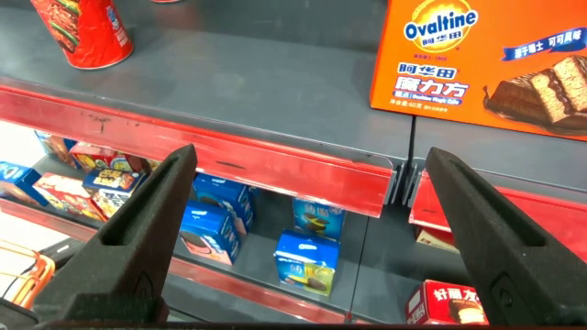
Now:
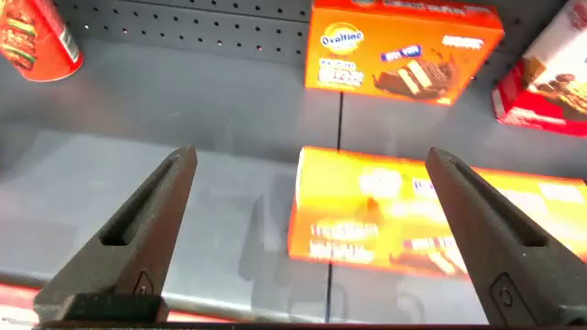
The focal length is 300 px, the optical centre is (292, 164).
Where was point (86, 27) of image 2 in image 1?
out of view
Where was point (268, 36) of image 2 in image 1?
out of view
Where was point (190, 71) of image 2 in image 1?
out of view
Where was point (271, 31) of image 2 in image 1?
out of view
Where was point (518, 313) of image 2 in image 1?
on the gripper
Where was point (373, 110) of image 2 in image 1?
hidden
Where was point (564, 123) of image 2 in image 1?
out of view
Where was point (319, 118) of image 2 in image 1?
hidden
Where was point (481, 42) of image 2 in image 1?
out of view
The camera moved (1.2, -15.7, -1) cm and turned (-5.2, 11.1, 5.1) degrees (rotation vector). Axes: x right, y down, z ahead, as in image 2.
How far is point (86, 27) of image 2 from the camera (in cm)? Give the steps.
Match in image 1: out of view, so can't triangulate
Depth by eye: about 41.6 cm
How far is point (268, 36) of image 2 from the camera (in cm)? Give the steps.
Match in image 1: out of view, so can't triangulate
Depth by eye: about 39.7 cm
